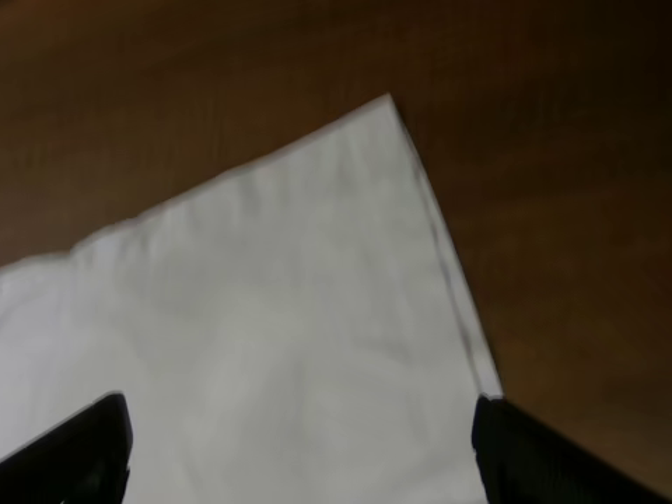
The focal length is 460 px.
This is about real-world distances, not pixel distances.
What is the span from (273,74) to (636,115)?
0.18 m

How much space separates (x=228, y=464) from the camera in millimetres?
232

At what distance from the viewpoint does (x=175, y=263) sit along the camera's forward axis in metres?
0.25

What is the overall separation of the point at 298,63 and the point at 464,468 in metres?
0.22

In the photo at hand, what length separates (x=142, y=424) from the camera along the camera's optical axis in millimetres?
245

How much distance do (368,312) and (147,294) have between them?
12.7cm

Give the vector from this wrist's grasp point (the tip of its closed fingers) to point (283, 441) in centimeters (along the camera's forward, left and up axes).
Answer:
(13.3, 2.1, -6.1)

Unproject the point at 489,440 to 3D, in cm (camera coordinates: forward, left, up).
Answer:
(9.0, -3.0, -3.7)

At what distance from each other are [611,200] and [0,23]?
0.40 meters

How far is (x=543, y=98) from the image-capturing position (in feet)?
0.73

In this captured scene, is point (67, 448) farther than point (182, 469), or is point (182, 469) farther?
point (182, 469)

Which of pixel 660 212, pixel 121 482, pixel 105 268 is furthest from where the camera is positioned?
pixel 105 268

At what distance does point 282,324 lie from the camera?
0.775 feet

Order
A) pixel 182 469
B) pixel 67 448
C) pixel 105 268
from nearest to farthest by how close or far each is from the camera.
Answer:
pixel 67 448 < pixel 182 469 < pixel 105 268

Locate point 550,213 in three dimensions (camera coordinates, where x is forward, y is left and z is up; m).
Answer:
(0.216, -0.100, 0.018)

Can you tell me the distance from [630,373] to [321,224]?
0.508ft

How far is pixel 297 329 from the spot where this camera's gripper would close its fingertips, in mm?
140

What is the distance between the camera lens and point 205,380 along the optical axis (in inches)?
9.50

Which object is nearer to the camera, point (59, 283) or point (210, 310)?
point (210, 310)

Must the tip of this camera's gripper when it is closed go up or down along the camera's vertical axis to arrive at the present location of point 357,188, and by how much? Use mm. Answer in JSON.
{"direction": "up", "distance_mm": 68}

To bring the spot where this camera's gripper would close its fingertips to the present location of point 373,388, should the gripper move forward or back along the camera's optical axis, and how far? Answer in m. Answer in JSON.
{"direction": "forward", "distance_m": 0.128}

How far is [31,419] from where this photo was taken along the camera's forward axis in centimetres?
26.1

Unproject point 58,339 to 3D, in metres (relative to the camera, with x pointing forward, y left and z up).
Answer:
(0.264, 0.167, -0.053)

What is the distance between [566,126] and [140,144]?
233mm

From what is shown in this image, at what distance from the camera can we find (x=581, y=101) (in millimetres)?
220

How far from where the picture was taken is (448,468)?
0.21m

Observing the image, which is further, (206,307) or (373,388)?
(206,307)
